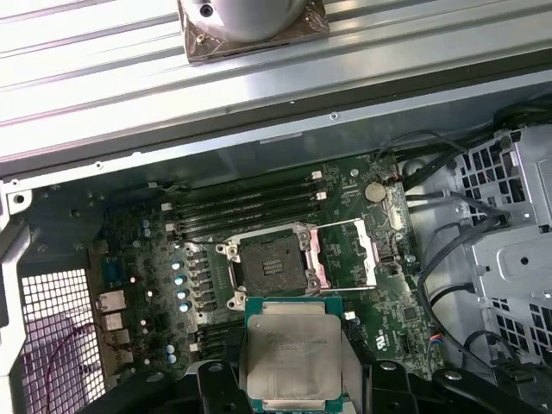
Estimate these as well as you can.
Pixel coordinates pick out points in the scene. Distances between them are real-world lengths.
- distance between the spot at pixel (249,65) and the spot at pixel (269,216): 172 mm
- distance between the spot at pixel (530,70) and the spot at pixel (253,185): 230 mm
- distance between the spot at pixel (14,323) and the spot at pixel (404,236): 317 mm
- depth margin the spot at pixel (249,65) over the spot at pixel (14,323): 174 mm
